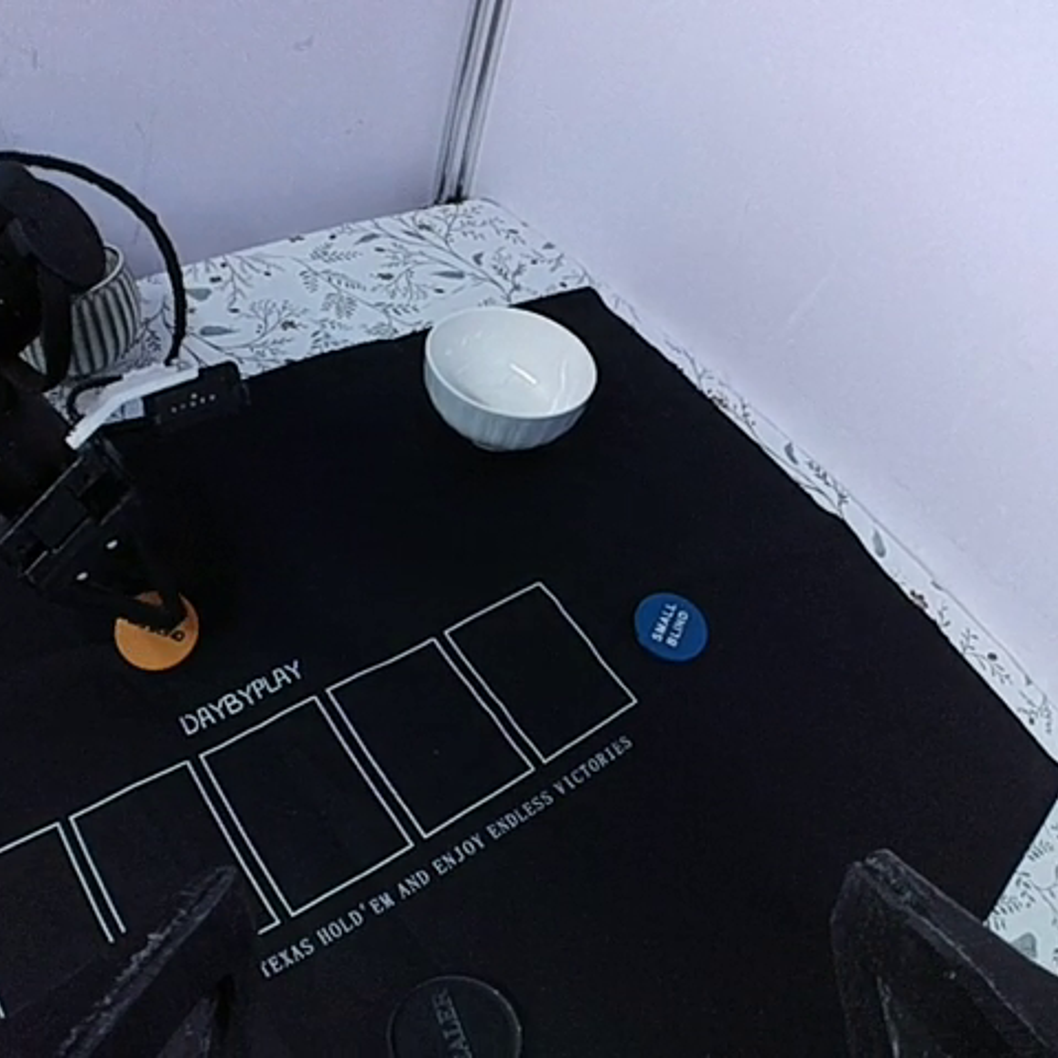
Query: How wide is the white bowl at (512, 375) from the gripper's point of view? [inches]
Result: 4.6
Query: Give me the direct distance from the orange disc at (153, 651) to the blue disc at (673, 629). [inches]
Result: 12.1
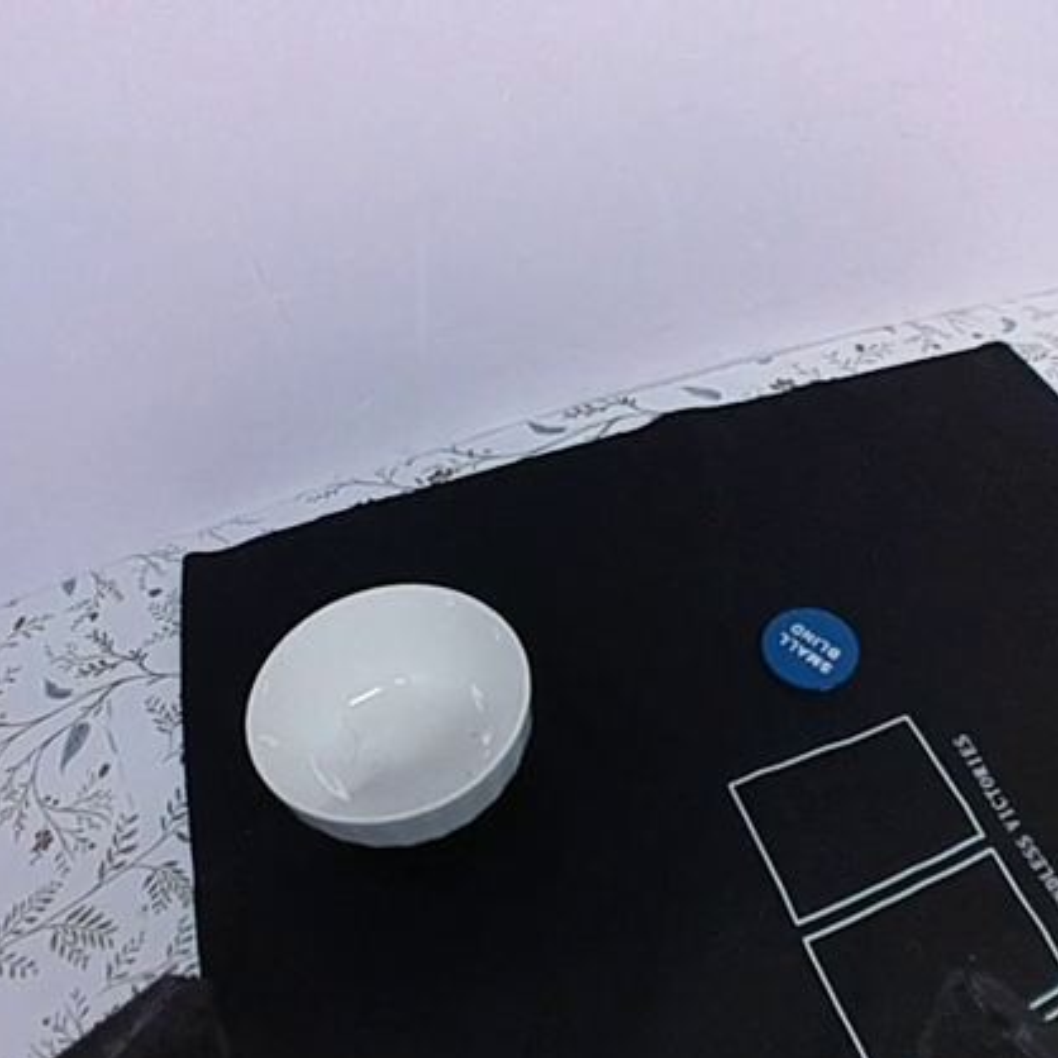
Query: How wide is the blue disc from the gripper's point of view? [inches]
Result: 1.8
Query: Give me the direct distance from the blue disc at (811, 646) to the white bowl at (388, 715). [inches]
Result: 8.1
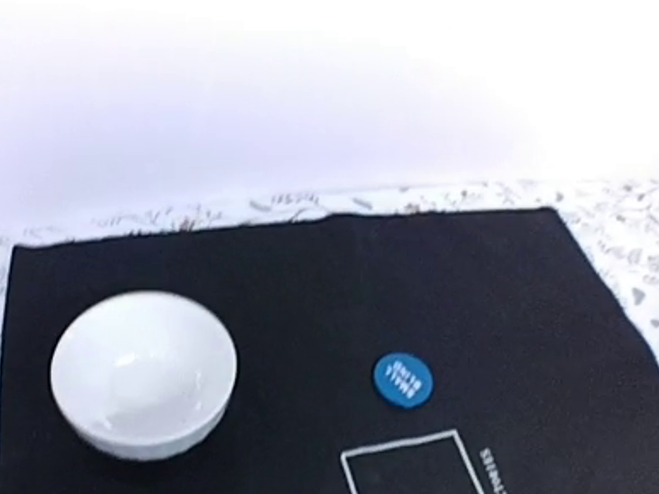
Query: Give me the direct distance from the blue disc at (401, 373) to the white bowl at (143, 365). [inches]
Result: 7.8
